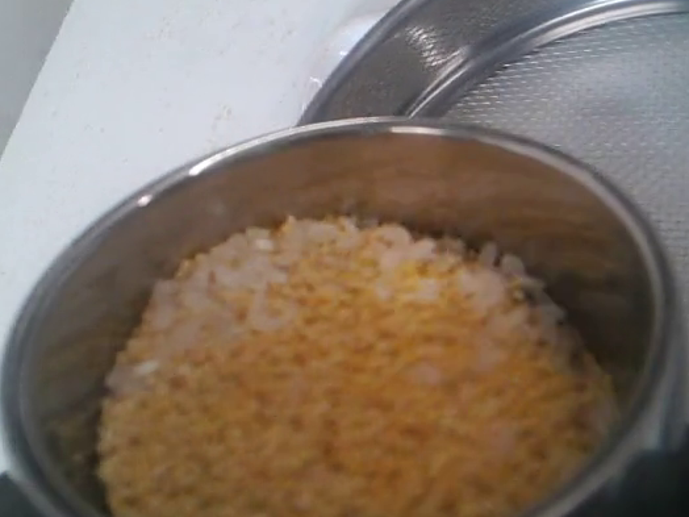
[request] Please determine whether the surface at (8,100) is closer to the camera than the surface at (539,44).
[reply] Nope.
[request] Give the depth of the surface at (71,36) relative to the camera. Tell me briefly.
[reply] About 45.4 cm from the camera.
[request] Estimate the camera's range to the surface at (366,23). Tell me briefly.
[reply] Depth: 28.6 cm.
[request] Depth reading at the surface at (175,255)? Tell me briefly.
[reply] Somewhere near 12.0 cm.
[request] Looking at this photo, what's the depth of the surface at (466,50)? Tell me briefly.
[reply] That's 23.2 cm.
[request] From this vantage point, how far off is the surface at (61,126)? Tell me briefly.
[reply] Roughly 42.8 cm.
